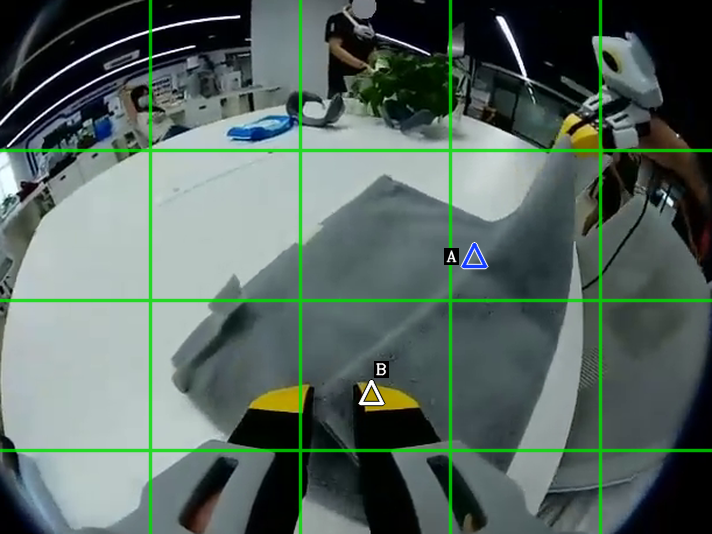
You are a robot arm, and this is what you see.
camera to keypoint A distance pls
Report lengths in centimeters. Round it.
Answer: 24 cm
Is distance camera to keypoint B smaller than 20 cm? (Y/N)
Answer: Y
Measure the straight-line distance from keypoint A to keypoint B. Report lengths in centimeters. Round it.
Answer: 20 cm
